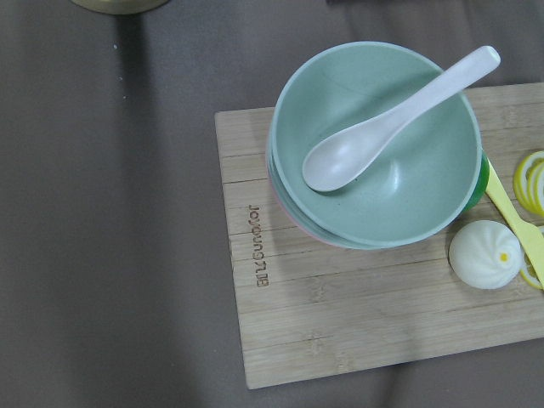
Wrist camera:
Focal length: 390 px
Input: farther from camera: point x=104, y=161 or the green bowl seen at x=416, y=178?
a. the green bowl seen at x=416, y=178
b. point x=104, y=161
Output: b
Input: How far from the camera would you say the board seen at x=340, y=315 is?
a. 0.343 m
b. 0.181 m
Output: a
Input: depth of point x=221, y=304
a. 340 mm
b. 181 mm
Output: a
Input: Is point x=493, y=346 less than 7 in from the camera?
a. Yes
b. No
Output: b
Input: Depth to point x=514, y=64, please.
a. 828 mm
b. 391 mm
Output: b
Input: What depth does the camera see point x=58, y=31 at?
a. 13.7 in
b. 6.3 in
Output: a
